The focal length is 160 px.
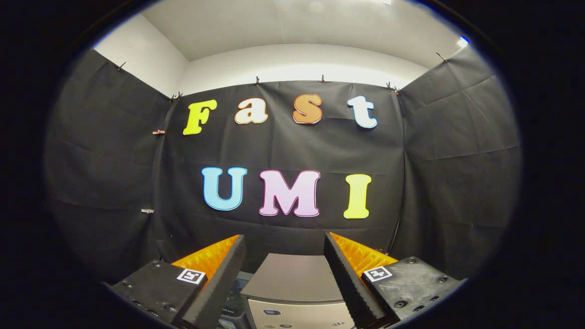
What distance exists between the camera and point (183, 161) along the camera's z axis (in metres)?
1.030

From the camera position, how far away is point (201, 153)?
1.035 metres

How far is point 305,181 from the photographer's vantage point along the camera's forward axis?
3.106 ft

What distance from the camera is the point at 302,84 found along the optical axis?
112.3 cm

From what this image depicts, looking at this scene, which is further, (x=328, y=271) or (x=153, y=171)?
(x=153, y=171)

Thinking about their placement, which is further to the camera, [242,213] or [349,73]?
[349,73]

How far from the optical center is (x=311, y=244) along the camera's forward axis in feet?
2.796

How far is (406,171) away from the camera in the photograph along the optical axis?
89.3 cm

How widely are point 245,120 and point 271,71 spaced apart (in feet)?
2.333

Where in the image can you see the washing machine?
(294, 294)

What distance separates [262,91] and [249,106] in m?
0.173

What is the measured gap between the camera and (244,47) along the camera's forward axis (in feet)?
5.074

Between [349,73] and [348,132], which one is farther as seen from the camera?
[349,73]

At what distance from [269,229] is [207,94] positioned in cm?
131.8

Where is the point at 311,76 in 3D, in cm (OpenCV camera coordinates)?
(17.3, -89.6, 126.0)

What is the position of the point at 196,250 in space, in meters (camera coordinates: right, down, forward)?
(-0.671, 0.694, 0.865)

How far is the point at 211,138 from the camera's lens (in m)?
1.059

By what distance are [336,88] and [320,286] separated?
131.8 cm
